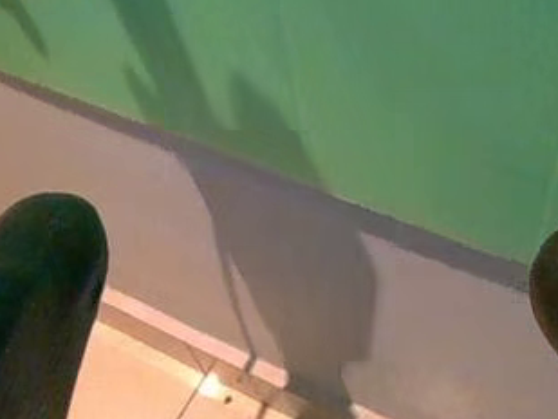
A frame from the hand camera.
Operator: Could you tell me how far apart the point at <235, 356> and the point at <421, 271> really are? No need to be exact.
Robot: Around 0.40 metres.
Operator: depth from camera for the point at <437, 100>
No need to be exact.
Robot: Around 0.28 metres.
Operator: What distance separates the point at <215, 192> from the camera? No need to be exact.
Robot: Around 0.48 metres.
